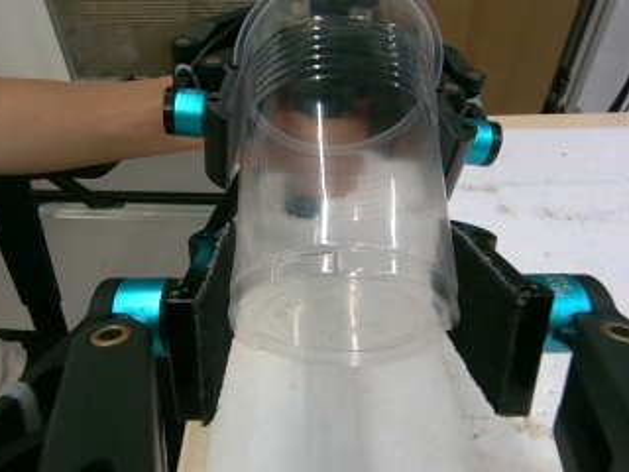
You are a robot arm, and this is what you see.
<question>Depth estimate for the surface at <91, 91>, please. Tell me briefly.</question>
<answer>Maybe 0.317 m.</answer>
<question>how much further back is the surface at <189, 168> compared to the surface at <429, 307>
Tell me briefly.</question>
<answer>By about 1.546 m.</answer>
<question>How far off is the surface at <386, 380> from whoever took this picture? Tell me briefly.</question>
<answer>Roughly 0.258 m.</answer>
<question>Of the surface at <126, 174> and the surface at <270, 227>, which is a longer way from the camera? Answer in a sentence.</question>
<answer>The surface at <126, 174> is farther.</answer>
